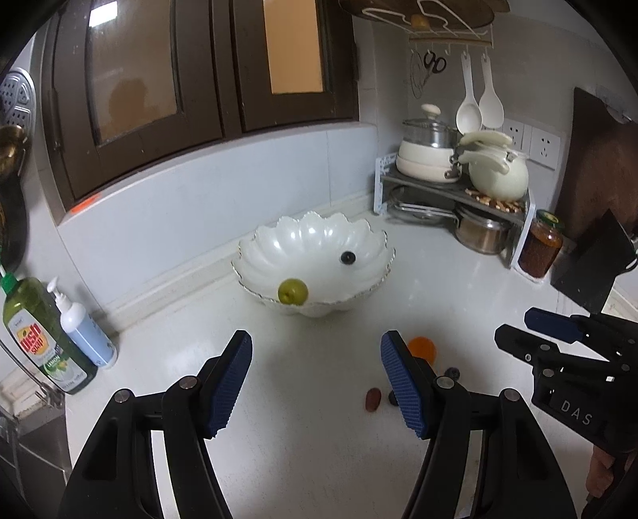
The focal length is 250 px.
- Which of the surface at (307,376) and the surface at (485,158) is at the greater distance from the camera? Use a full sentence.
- Comparing the surface at (307,376) with the surface at (485,158), the object at greater depth is the surface at (485,158).
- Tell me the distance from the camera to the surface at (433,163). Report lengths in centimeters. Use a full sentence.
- Seen from the camera, the surface at (433,163) lies at a depth of 47.7 cm.
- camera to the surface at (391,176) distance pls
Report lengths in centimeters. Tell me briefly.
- The surface at (391,176) sits 56.2 cm from the camera.
